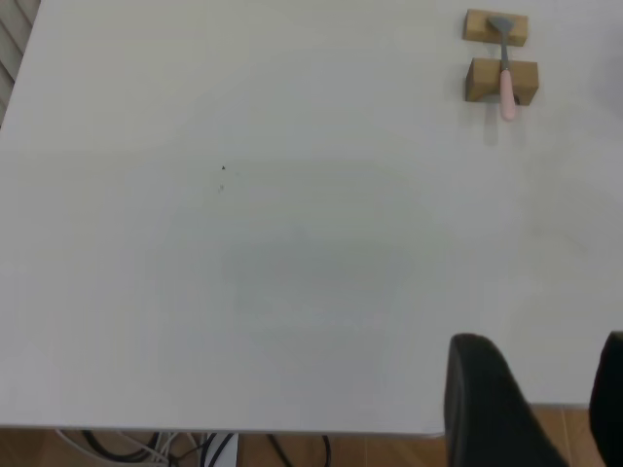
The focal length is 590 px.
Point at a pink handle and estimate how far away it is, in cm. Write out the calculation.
Location: (507, 99)
Edges: (508, 70), (508, 121)
Span in the image = 121 − 70 = 51 px
Physical span ≈ 4.8 cm
Depth = focal length × physical span / span in the image = 590 × 4.8 / 51 = 55.5 cm
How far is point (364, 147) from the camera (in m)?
0.558
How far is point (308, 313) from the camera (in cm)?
49.0
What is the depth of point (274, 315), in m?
0.490
